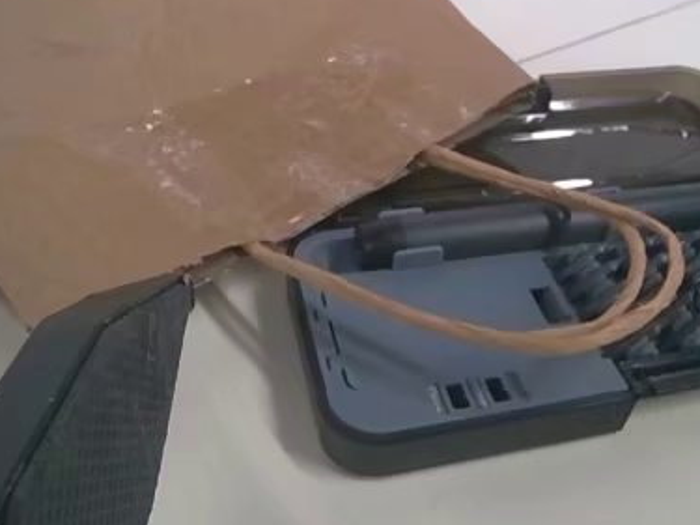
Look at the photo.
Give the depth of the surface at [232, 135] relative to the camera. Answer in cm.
24.1

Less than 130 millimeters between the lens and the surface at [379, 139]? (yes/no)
no

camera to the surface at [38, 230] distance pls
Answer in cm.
20.2

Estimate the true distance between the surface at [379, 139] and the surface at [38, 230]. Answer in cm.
11.2

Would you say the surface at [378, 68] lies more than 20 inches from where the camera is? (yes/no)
no

